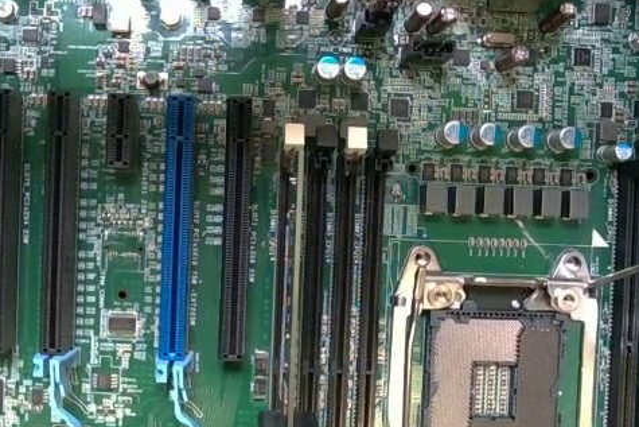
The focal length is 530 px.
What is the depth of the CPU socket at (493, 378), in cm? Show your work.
Physical size ≈ 8.0 cm
Edges: (385, 373), (596, 383)
Size in pixels = sqrt((596 - 385)^2 + (383 - 373)^2) = 211 px
Distance = focal length * physical size / size in pixels = 530 * 8.0 / 211 = 20.1 cm
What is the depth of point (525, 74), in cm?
19.3
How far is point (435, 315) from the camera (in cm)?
19.2
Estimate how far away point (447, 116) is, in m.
0.19
